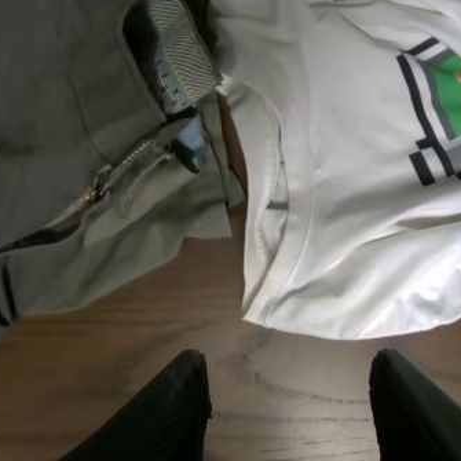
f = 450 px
**If I add a logo on one half, which half keeps it off the part of the grey garment @ 2,102, right or left?**
right

**If only the left half of the picture were blacked out, would the grey garment @ 2,102 be mostly blacked out too?**
yes

